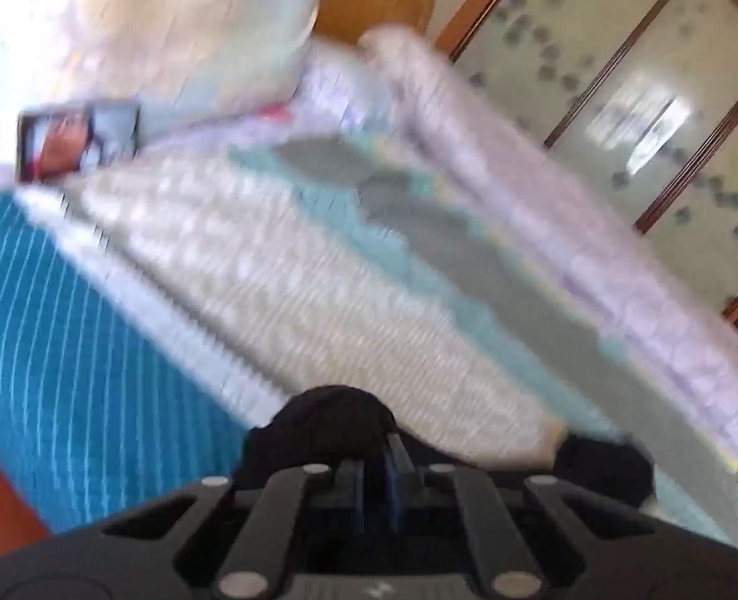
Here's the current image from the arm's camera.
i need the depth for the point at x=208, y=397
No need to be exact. 30 centimetres
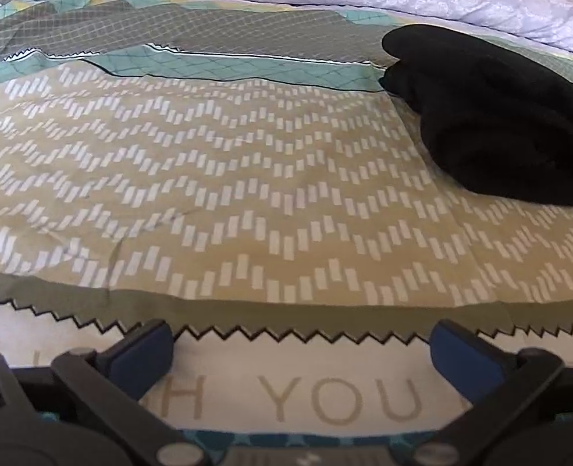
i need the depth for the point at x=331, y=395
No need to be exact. 14 centimetres
